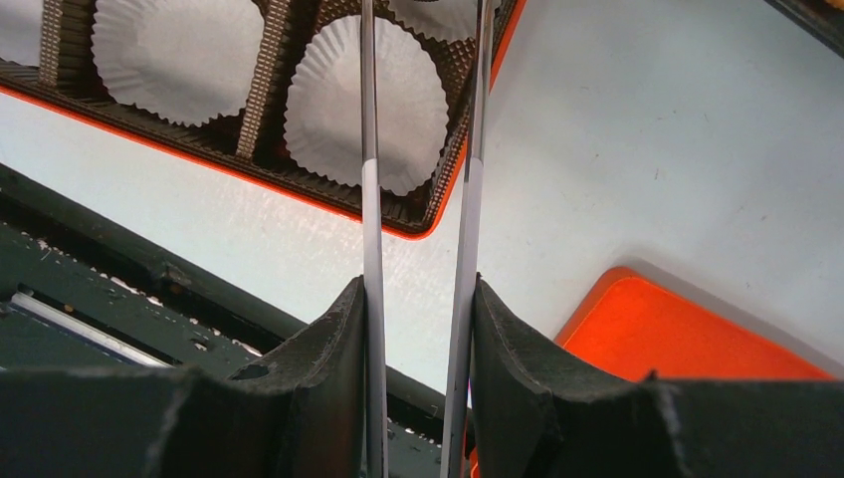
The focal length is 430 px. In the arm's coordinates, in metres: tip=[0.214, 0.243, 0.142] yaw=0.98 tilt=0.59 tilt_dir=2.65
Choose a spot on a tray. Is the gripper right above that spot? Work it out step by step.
Tray: pixel (236, 144)
Going straight down, the gripper lands at: (431, 230)
Gap right in the image ≈ -0.108 m
Gap up in the image ≈ 0.041 m
Image right, in the arm's axes = (cos(yaw), sin(yaw)) = (cos(0.98), sin(0.98)) = (0.557, 0.830)
Image up, in the arm's axes = (-sin(yaw), cos(yaw)) = (-0.830, 0.557)
Move = gap right × image right + gap up × image up = -0.108 × (0.557, 0.830) + 0.041 × (-0.830, 0.557) = (-0.094, -0.067) m
New position = tip + move = (0.214, 0.243) + (-0.094, -0.067) = (0.120, 0.176) m
Distance to move = √((-0.094)² + (-0.067)²) = 0.115 m
Lined up (within 0.02 m)? 0.115 ≥ 0.02, so no
